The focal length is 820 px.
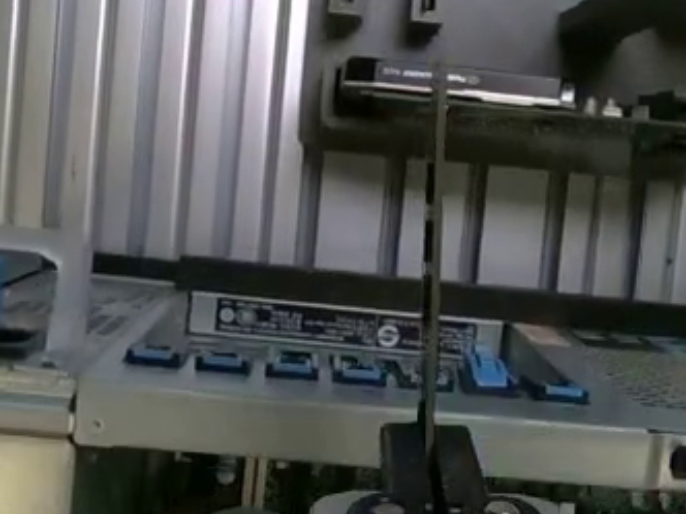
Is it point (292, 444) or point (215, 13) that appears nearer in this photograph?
point (292, 444)

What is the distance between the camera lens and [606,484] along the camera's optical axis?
22.6 centimetres

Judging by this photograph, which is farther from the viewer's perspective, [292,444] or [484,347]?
[484,347]

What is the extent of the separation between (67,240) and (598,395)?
0.17 m

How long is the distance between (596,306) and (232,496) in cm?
18.8

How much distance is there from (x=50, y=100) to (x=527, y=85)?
216 mm

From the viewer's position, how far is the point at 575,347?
1.083 ft

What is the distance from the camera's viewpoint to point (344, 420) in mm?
221

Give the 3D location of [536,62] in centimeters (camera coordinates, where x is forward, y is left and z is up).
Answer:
(37.3, -9.0, 9.1)

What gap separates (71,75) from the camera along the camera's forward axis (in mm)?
373

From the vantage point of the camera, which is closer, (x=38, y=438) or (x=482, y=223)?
(x=38, y=438)

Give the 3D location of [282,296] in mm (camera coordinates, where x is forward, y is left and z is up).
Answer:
(372, 27, -18)

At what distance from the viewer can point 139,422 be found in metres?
0.22

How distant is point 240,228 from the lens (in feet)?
1.26

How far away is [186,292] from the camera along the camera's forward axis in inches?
14.48

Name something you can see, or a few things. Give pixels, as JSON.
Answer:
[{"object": "ram", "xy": [434, 226]}]

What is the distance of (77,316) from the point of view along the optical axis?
0.25 m

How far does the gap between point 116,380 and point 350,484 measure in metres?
0.18
